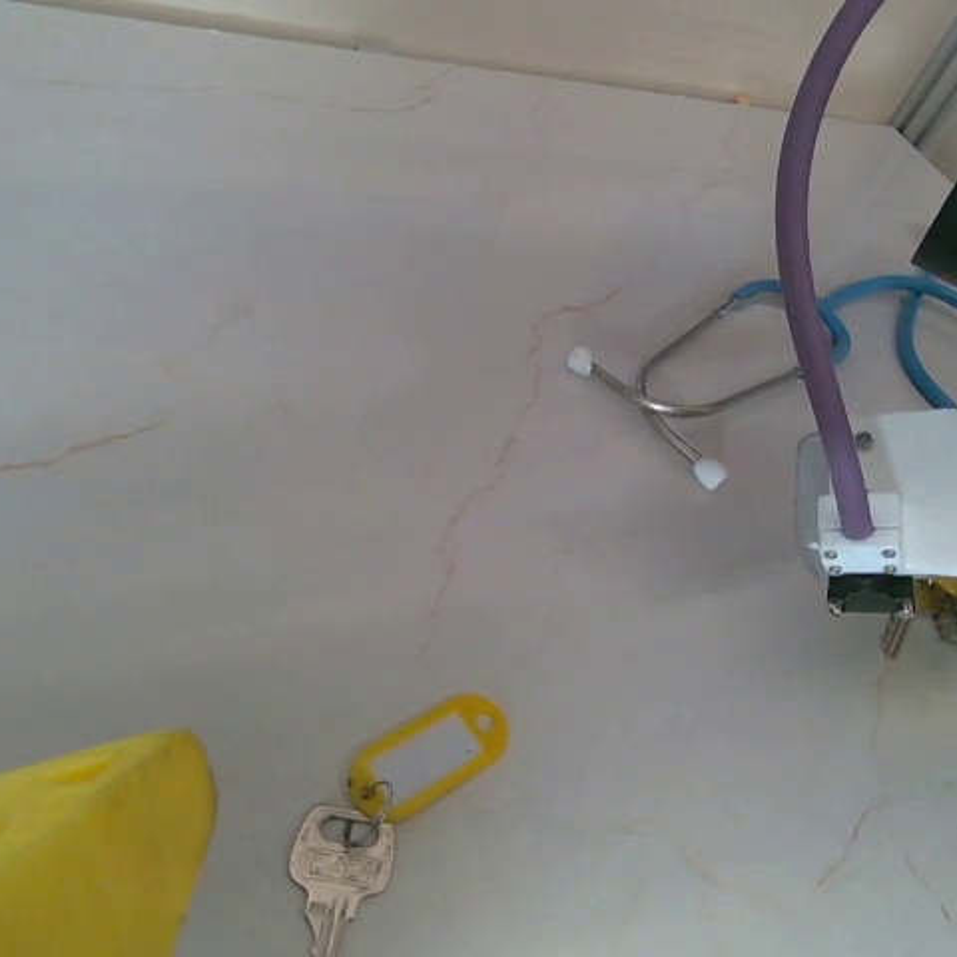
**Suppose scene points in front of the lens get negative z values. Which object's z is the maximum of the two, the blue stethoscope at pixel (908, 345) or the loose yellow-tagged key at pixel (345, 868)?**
The loose yellow-tagged key.

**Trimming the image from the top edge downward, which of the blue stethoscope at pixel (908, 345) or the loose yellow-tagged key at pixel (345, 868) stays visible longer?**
The loose yellow-tagged key.

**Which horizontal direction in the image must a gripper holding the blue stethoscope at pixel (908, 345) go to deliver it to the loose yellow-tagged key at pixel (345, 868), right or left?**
Left.

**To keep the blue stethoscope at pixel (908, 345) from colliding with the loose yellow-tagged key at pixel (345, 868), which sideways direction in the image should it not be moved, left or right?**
Left.

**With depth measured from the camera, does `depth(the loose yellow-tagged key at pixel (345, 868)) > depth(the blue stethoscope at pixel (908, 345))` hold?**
No.

